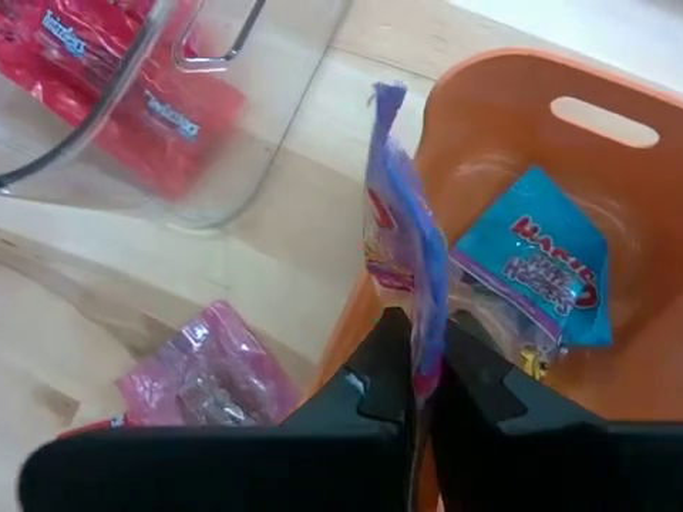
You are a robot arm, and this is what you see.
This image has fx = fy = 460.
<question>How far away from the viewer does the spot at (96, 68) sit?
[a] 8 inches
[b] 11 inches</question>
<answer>[a]</answer>
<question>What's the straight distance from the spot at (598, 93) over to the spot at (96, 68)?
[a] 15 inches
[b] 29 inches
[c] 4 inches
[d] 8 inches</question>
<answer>[d]</answer>
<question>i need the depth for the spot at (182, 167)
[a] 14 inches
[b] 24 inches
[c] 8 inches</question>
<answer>[c]</answer>
